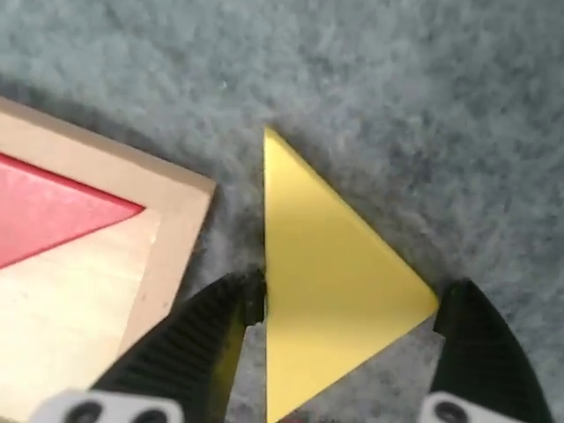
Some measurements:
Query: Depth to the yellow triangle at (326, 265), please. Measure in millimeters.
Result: Depth: 105 mm.
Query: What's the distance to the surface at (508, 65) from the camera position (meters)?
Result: The camera is 0.092 m from the surface at (508, 65).
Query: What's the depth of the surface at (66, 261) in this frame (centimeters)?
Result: 10.9 cm or so.
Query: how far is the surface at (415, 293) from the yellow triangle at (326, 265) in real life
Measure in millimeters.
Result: Close to 26 mm.
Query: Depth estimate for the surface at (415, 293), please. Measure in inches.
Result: I'd estimate 4.3 in.
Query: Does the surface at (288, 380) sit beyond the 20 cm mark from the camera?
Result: no
